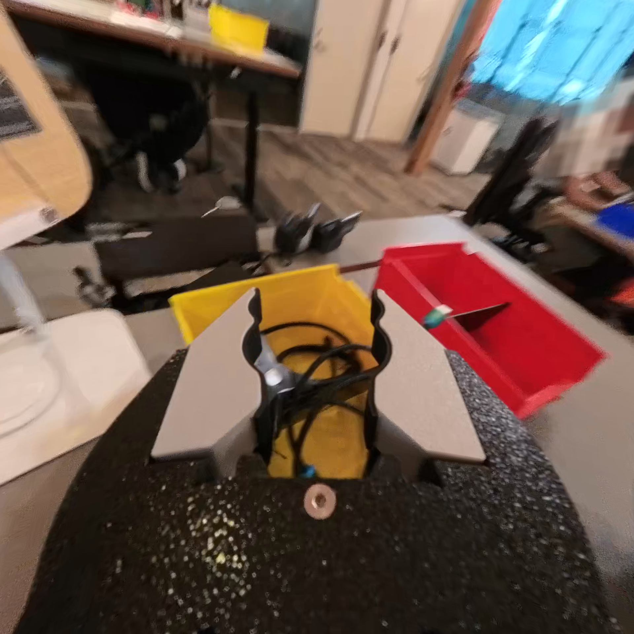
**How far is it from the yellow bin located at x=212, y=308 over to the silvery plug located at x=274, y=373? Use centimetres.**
11 centimetres

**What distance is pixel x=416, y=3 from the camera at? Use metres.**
3.31 metres

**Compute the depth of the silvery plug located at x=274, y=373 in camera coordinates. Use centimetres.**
24 centimetres

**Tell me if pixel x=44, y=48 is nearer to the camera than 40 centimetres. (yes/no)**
no

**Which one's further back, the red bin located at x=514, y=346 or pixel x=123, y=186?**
pixel x=123, y=186

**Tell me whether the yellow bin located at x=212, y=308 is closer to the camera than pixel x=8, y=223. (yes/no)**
no

